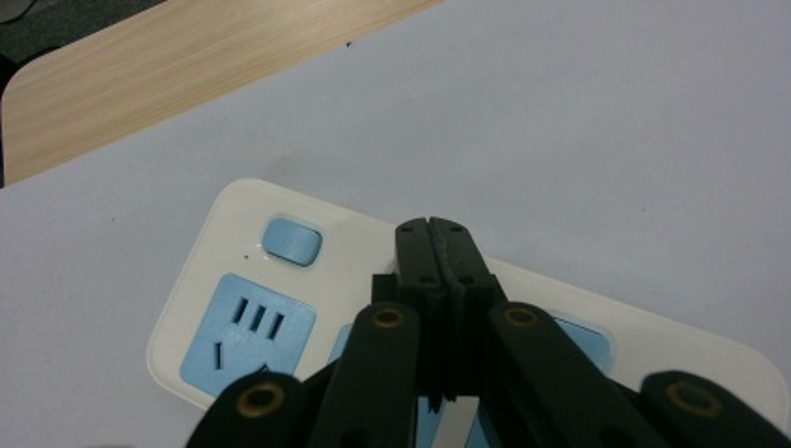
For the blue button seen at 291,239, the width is 0.01 m.
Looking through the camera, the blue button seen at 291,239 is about 0.12 m away.
